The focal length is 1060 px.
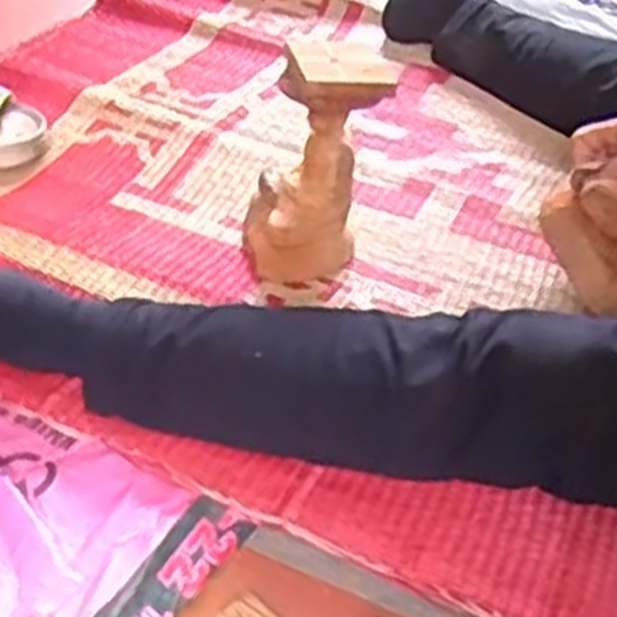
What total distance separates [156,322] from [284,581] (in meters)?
0.19

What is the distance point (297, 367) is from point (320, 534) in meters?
0.10

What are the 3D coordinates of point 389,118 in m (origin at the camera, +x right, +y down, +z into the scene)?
(0.083, -0.193, 1.059)

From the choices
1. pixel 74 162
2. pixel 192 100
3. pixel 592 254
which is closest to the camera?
pixel 592 254

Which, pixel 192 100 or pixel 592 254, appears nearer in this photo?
pixel 592 254

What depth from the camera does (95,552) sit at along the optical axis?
0.64m

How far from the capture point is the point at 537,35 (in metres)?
1.05

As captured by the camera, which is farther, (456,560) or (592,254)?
(592,254)

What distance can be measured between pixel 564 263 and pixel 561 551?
0.844 ft

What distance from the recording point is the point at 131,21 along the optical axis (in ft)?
3.90

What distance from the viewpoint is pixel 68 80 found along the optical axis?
1078 millimetres

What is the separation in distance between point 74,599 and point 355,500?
17.9 cm

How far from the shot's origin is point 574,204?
2.676ft

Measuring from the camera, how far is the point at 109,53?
1142mm

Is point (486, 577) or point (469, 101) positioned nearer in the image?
point (486, 577)

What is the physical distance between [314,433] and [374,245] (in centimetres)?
26.5

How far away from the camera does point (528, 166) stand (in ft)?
3.28

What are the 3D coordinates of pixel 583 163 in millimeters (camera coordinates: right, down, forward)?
(226, -119, 857)

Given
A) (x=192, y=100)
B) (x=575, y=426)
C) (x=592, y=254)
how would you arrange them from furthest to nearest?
(x=192, y=100)
(x=592, y=254)
(x=575, y=426)

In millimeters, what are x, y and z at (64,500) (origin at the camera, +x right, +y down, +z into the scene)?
(-151, 118, 666)

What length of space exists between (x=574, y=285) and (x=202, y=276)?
0.959 ft

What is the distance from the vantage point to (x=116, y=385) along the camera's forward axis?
69.6 cm

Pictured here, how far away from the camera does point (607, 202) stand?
31.60 inches
